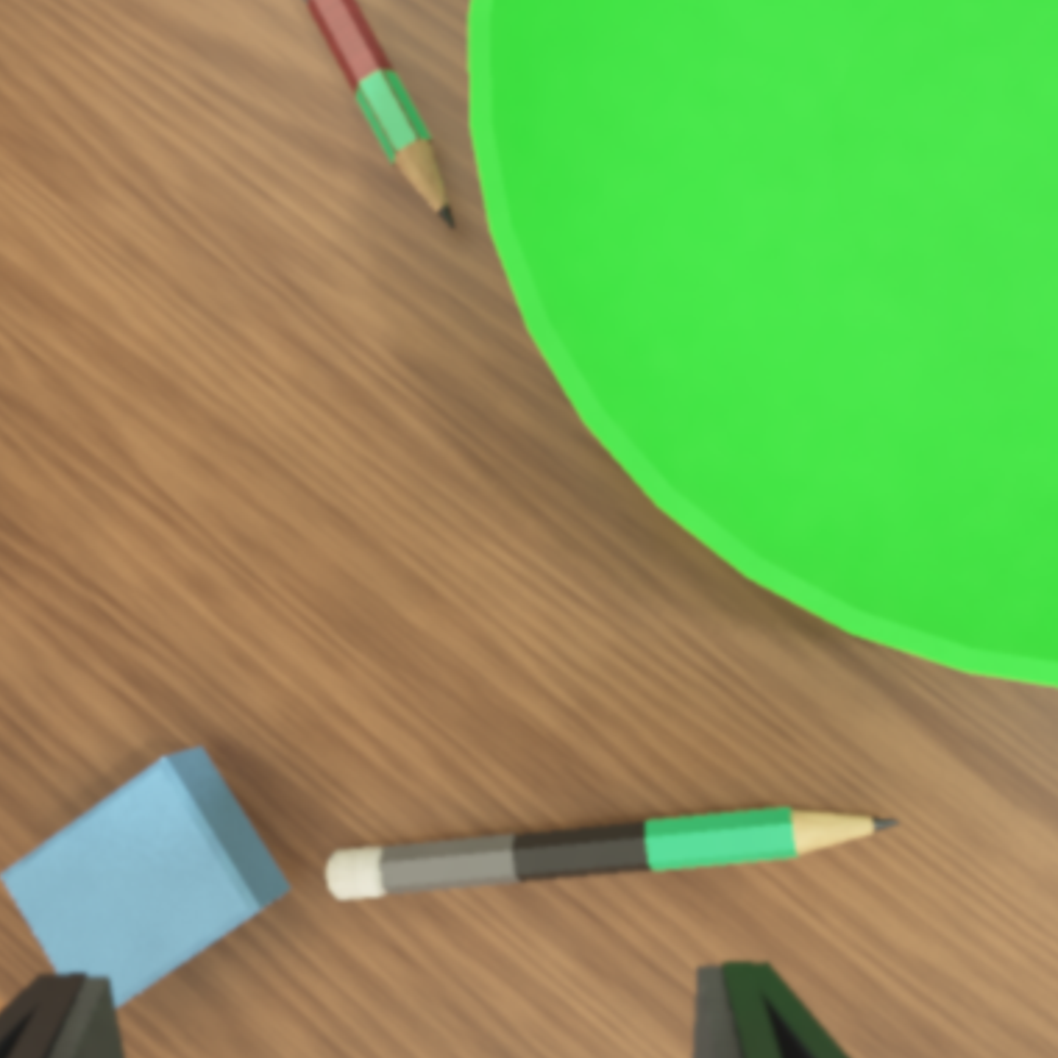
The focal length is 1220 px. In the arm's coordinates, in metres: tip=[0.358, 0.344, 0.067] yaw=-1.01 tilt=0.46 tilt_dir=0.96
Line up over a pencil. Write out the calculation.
Pencil: pixel (591, 850)
Where the gripper would land: (593, 799)
Error right in the image ≈ 0.000 m
Error up in the image ≈ -0.007 m
Image right, in the arm's axes = (cos(yaw), sin(yaw)) = (cos(-1.01), sin(-1.01)) = (0.532, -0.847)
Image up, in the arm's axes = (-sin(yaw), cos(yaw)) = (0.847, 0.532)
Move = error right × image right + error up × image up = 0.000 × (0.532, -0.847) + (-0.007) × (0.847, 0.532) = (-0.006, -0.004) m
Target = tip + move = (0.358, 0.344) + (-0.006, -0.004) = (0.352, 0.340) m
Length of the move = √((-0.006)² + (-0.004)²) = 0.007 m
Lined up to begin with (within 0.02 m)? 0.007 < 0.02, so yes
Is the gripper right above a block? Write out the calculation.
Block: pixel (146, 875)
Where the gripper would land: (593, 799)
Error right in the image ≈ -0.078 m
Error up in the image ≈ -0.011 m
Image right, in the arm's axes = (cos(yaw), sin(yaw)) = (cos(-1.01), sin(-1.01)) = (0.532, -0.847)
Image up, in the arm's axes = (-sin(yaw), cos(yaw)) = (0.847, 0.532)
Move = error right × image right + error up × image up = -0.078 × (0.532, -0.847) + (-0.011) × (0.847, 0.532) = (-0.051, 0.060) m
Target = tip + move = (0.358, 0.344) + (-0.051, 0.060) = (0.307, 0.404) m
Length of the move = √((-0.051)² + 0.060²) = 0.079 m
Lined up (within 0.02 m)? 0.079 ≥ 0.02, so no
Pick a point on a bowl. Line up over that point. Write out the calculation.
Bowl: pixel (978, 263)
Where the gripper would land: (593, 799)
Error right in the image ≈ 0.066 m
Error up in the image ≈ 0.091 m
Image right, in the arm's axes = (cos(yaw), sin(yaw)) = (cos(-1.01), sin(-1.01)) = (0.532, -0.847)
Image up, in the arm's axes = (-sin(yaw), cos(yaw)) = (0.847, 0.532)
Move = error right × image right + error up × image up = 0.066 × (0.532, -0.847) + 0.091 × (0.847, 0.532) = (0.112, -0.007) m
Target = tip + move = (0.358, 0.344) + (0.112, -0.007) = (0.470, 0.337) m
Length of the move = √(0.112² + (-0.007)²) = 0.112 m
Lined up to begin with (within 0.02 m)? 0.112 ≥ 0.02, so no
